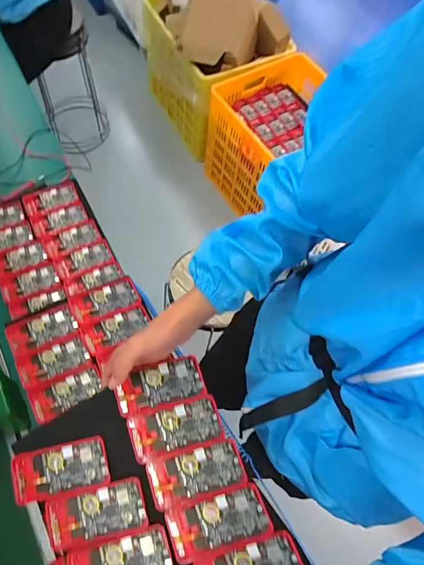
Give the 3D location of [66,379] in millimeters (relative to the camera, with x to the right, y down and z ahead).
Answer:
(-246, 166, 578)

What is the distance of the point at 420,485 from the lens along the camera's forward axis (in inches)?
11.97

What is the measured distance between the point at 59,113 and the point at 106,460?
194.7cm

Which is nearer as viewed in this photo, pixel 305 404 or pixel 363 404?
pixel 363 404

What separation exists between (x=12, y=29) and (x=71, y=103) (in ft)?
1.965

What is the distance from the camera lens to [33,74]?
1.569 meters

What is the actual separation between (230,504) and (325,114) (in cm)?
42.5

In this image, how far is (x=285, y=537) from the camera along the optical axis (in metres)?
0.401

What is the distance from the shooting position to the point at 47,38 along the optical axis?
153.3 centimetres

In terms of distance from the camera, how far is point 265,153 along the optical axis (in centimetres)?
164.7

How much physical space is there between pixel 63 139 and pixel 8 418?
6.049ft

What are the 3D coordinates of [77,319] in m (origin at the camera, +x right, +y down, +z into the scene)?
(-0.242, 0.072, 0.637)

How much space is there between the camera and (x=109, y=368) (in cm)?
47.6

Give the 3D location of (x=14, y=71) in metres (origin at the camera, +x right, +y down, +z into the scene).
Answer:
(-0.664, -0.659, 1.344)

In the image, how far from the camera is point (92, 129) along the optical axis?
217.3cm

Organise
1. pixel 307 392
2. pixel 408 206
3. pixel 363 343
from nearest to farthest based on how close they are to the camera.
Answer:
pixel 408 206
pixel 363 343
pixel 307 392

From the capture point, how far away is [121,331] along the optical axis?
64.0 centimetres

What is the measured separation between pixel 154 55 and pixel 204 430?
1.783 m

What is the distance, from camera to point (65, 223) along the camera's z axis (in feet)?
2.776

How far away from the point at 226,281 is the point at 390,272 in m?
0.206

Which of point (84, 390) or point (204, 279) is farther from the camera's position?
point (84, 390)

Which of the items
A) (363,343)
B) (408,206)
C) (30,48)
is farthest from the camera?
(30,48)

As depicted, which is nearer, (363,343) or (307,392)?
(363,343)
